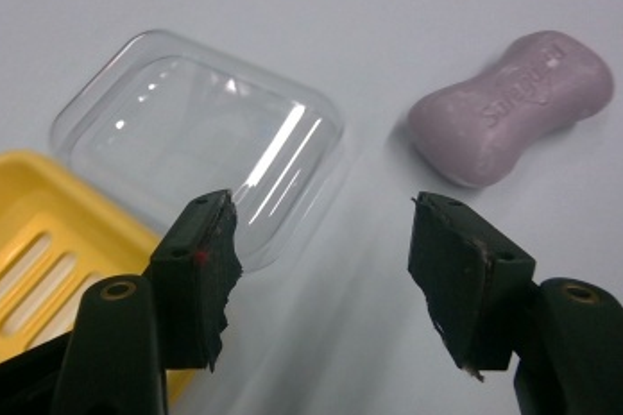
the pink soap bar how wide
3.9 centimetres
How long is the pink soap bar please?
8.7 centimetres
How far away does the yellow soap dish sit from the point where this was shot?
17.3 centimetres
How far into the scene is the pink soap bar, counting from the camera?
16.0 centimetres
